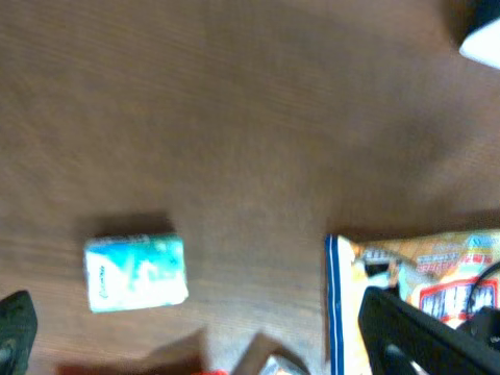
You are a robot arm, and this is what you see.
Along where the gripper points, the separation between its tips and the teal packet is 13.4 cm.
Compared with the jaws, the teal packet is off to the left.
